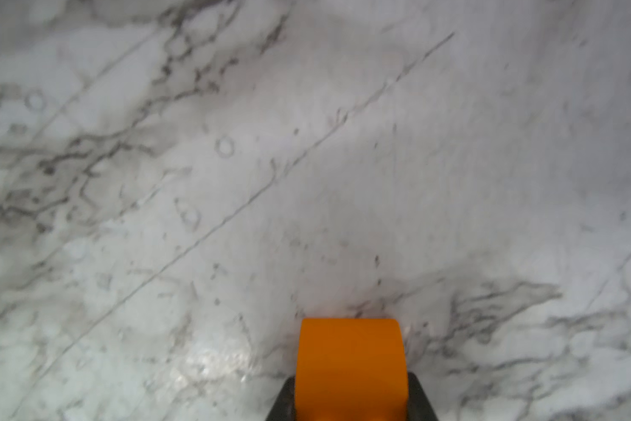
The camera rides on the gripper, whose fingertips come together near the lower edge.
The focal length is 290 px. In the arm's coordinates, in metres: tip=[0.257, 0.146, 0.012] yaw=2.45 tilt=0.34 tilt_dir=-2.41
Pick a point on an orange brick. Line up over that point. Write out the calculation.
Orange brick: at (351, 353)
Where the gripper would land: (346, 396)
Error right in the image: about 0.001 m
Error up in the image: about 0.021 m
Image right, in the arm's axes = (cos(yaw), sin(yaw)) = (cos(2.45), sin(2.45)) = (-0.770, 0.638)
Image up, in the arm's axes = (-sin(yaw), cos(yaw)) = (-0.638, -0.770)
Move = error right * image right + error up * image up = 0.001 * (-0.770, 0.638) + 0.021 * (-0.638, -0.770) = (-0.014, -0.016) m
Goal = tip + move = (0.257, 0.146) + (-0.014, -0.016) = (0.243, 0.130) m
Distance to move = sqrt((-0.014)^2 + (-0.016)^2) = 0.021 m
Already lined up (within 0.02 m)? 0.021 >= 0.02, so no
